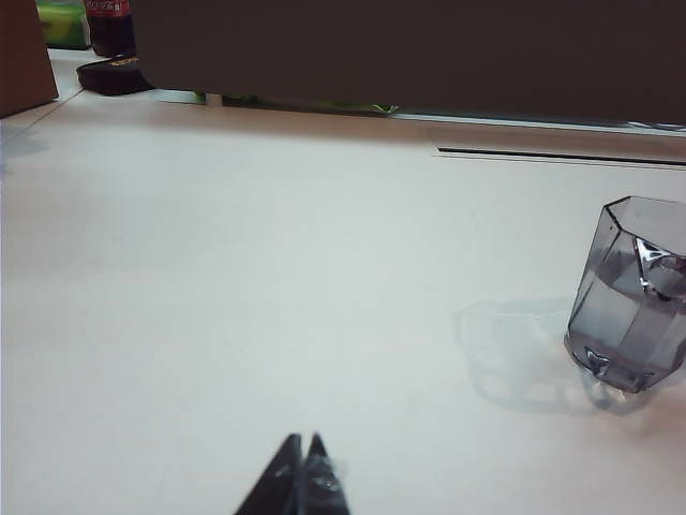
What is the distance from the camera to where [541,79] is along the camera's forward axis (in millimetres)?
753

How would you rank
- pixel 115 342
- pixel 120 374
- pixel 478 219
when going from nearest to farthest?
pixel 120 374
pixel 115 342
pixel 478 219

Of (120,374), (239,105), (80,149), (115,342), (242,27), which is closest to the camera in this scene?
(120,374)

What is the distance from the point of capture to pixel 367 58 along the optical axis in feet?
2.373

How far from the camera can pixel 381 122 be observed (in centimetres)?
75.6

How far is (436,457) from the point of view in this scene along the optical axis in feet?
0.863

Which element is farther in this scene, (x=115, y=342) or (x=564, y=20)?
(x=564, y=20)

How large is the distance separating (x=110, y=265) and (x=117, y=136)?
29.8 cm

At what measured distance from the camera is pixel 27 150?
0.557 metres

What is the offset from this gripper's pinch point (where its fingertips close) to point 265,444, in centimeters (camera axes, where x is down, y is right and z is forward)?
(6.2, -3.7, 16.7)

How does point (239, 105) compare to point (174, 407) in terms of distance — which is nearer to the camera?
point (174, 407)

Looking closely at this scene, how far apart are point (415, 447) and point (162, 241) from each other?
0.910 ft

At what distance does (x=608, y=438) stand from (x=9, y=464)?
321mm

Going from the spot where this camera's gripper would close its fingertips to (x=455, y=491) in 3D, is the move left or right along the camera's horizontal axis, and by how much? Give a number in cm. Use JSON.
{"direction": "right", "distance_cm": 6.1}

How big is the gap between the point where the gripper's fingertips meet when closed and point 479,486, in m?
0.191

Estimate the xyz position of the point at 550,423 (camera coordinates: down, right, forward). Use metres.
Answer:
(0.097, 0.117, 0.289)

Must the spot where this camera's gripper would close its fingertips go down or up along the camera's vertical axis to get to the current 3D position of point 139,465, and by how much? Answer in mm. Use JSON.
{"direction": "down", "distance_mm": 66}

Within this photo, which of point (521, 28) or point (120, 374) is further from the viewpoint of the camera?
point (521, 28)

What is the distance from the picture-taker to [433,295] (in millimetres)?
387

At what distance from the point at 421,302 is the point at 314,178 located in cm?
24.2

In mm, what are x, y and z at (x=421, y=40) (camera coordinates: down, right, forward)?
(-318, 101, 712)

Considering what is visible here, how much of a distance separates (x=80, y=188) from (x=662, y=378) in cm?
52.6

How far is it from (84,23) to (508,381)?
3.461ft

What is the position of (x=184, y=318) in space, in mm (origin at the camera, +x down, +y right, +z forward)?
(41, -117, 341)

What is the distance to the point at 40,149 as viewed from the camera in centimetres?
56.3

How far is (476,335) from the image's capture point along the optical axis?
0.350 metres

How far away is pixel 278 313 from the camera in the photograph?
0.352 m
